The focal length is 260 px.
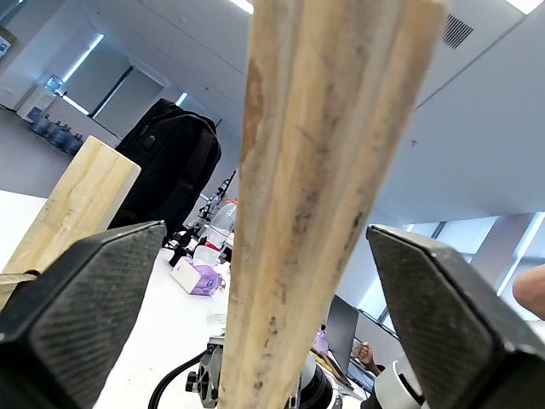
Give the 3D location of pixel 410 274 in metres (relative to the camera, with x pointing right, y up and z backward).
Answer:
(0.036, -0.015, -0.067)

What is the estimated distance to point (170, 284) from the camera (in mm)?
664

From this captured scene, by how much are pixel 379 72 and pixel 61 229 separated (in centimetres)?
23.4

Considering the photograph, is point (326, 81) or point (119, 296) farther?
point (119, 296)

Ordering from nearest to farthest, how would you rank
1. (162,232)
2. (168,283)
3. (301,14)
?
(301,14) < (162,232) < (168,283)

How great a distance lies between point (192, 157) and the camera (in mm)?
751

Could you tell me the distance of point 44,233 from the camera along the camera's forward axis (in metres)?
0.193

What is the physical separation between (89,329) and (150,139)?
0.739 metres

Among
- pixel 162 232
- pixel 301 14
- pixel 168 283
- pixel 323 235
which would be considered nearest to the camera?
pixel 301 14

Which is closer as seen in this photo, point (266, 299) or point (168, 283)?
point (266, 299)

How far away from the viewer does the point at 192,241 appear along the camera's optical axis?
804mm

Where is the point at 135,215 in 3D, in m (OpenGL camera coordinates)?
(-0.381, 0.007, -0.722)

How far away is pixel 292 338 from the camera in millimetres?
84

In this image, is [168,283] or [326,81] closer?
[326,81]

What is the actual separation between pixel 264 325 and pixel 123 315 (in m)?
0.040

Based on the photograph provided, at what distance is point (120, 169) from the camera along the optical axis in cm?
20.6

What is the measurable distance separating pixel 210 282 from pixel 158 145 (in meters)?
0.402

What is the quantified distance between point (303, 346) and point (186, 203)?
2.523 ft

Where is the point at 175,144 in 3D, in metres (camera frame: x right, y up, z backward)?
(-0.267, 0.203, -0.715)

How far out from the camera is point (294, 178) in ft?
0.165

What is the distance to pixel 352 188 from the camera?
54mm

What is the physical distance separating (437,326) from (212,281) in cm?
72.0

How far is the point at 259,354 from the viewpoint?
3.46 inches
